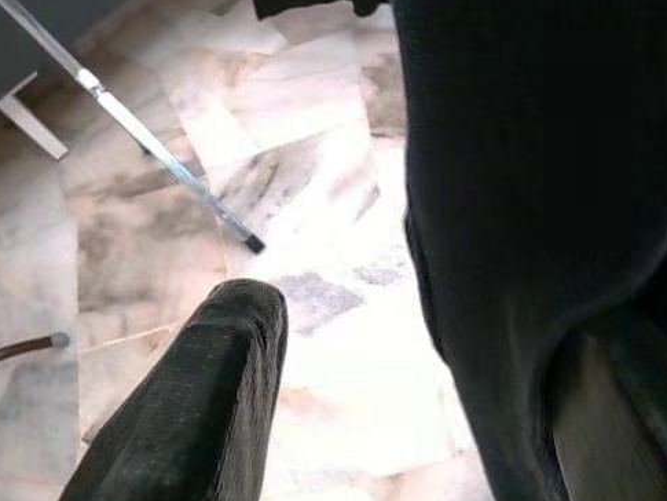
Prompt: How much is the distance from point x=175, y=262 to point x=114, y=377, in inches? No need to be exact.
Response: 9 inches

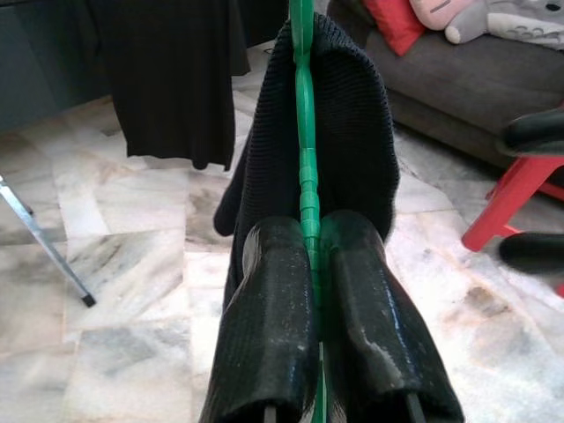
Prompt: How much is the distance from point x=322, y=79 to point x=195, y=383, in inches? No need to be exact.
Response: 34 inches

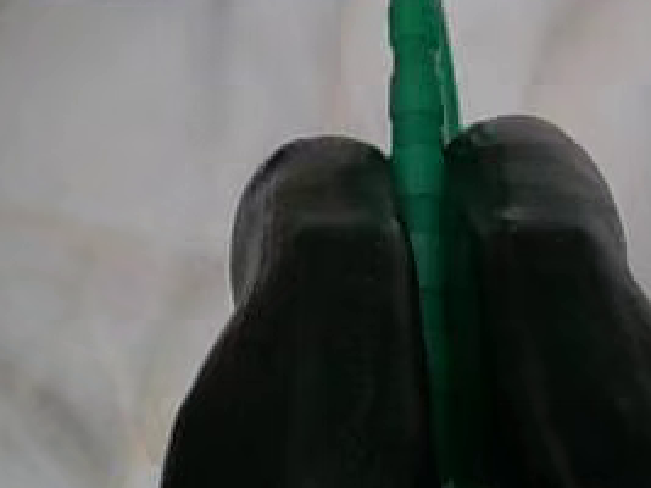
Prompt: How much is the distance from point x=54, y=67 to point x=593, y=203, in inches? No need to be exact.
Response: 31 inches

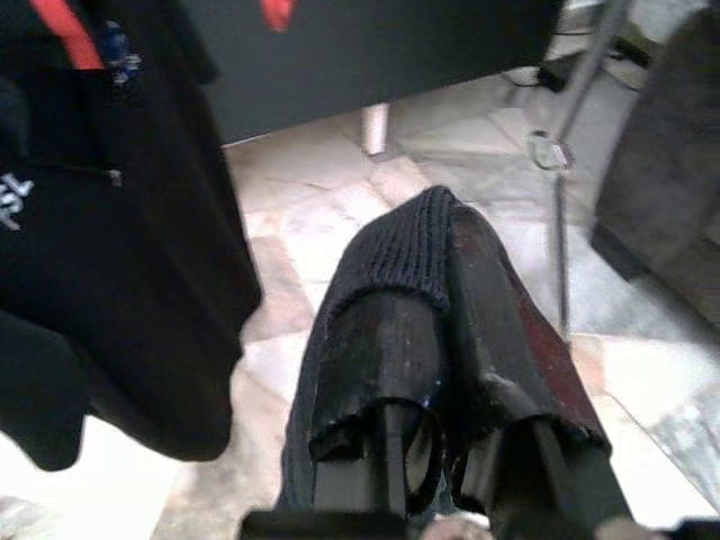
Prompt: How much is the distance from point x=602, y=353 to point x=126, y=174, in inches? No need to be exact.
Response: 33 inches

